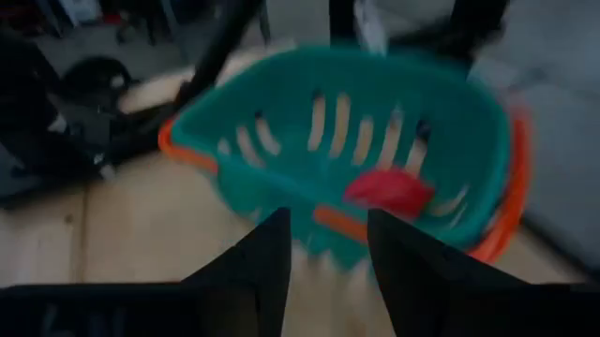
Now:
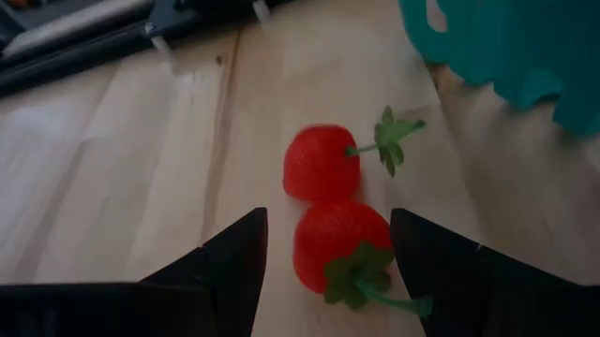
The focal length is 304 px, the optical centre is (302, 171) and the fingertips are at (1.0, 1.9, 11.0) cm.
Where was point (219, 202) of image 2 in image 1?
out of view
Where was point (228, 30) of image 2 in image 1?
[73, 187]
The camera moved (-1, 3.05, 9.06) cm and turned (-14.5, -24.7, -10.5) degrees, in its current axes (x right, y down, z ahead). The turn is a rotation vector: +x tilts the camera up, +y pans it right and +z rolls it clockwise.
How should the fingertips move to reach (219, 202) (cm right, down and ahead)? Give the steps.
Match in image 1: out of view, so can't triangulate
Estimated depth: about 17.6 cm
Right of the camera = (x - centre x) * depth / focal length = (219 - 302) * 17.6 / 304 = -4.8 cm
Down from the camera = (y - centre y) * depth / focal length = (202 - 171) * 17.6 / 304 = 1.8 cm
From the fingertips = (right, down, depth) - fingertips = (-4.8, 1.8, 17.6) - (1.0, 1.9, 11.0) = (-5.8, -0.1, 6.6) cm
Between the fingers? no
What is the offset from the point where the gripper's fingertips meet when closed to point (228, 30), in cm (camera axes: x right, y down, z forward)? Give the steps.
Match in image 1: (73, 187)
Lens distortion: small
With the camera's turn undone = (73, 187) rotated by (14.5, 24.7, 10.5) degrees = (239, 88)
Shift in y = 88 - 30 = 58 px
Pixels from centre = 88 - 171 = -83 px
Depth = (focal length * move down - pixels from centre * move ahead) / shift = (304 * 3.05 - (-83) * 9.06) / 58 = (927.2 - (-751.98)) / 58 = 1679.18 / 58 = 29.0 cm
Right of the camera: about -7.1 cm
Down from the camera: about -13.6 cm
From the fingertips = (right, down, depth) - fingertips = (-7.1, -13.6, 29.0) - (1.0, 1.9, 11.0) = (-8.1, -15.5, 18.0) cm
Between the fingers? no
